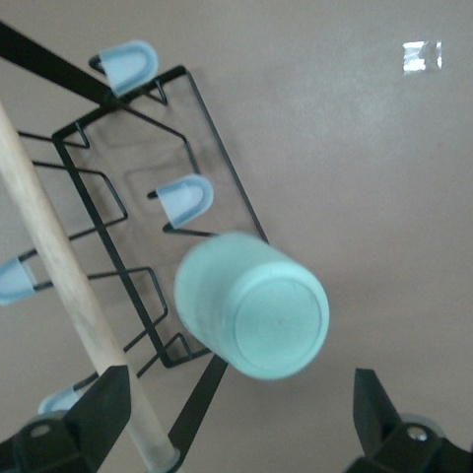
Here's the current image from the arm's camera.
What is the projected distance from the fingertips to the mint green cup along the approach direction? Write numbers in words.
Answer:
nineteen millimetres
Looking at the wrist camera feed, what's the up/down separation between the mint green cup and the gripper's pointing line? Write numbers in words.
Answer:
up twenty-five millimetres
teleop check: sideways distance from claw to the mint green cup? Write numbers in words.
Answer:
right four millimetres
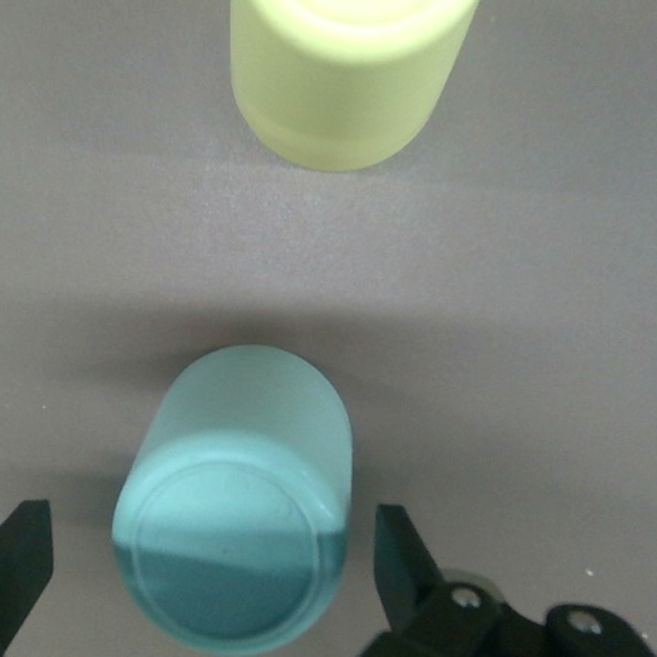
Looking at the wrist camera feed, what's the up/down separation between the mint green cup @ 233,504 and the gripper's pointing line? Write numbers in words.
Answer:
up twenty-two millimetres
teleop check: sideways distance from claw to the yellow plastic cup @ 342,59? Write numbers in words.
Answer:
right thirty millimetres
